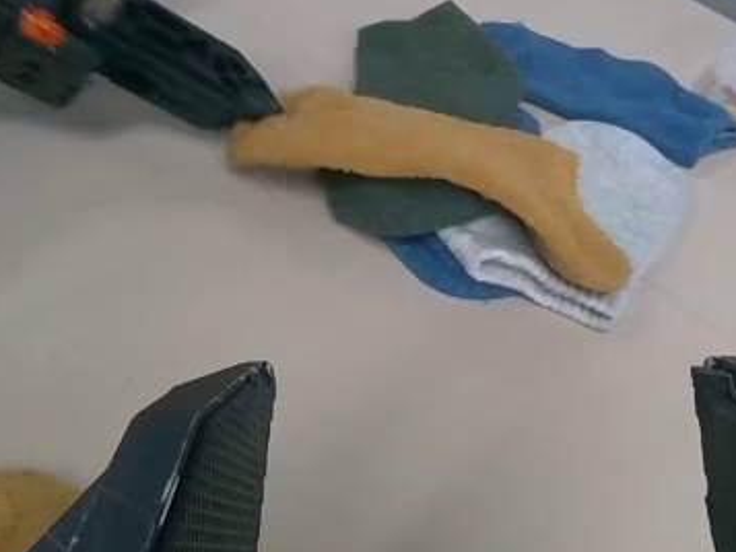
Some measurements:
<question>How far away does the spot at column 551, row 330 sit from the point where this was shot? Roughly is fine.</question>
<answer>301 mm</answer>
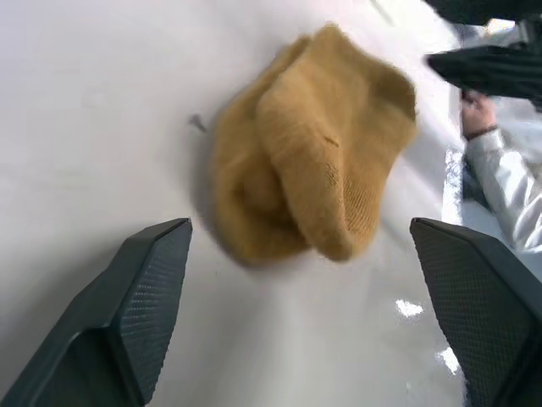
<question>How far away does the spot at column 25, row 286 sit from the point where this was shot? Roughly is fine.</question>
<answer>77 mm</answer>
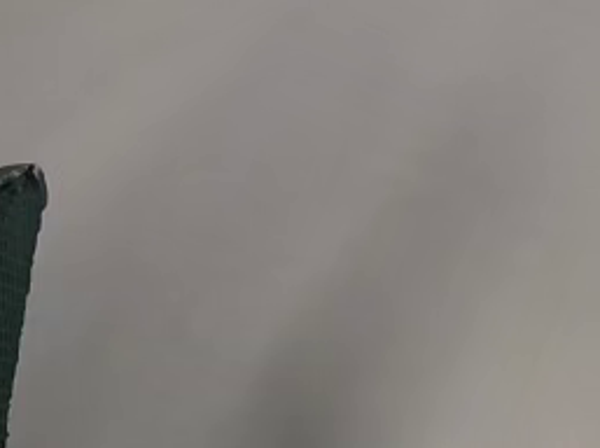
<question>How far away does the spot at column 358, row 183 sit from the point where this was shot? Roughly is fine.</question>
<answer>283 mm</answer>
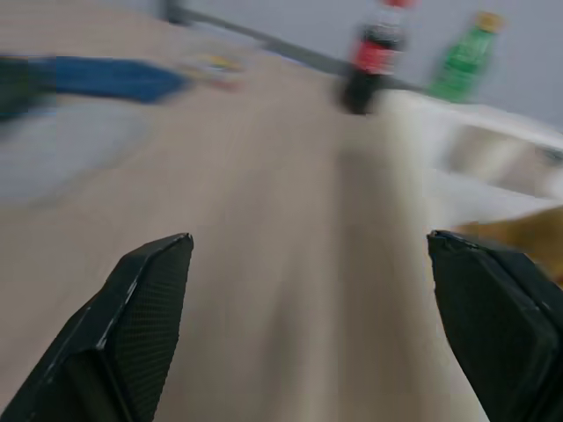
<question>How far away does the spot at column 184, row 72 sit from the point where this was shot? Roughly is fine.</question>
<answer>427 mm</answer>
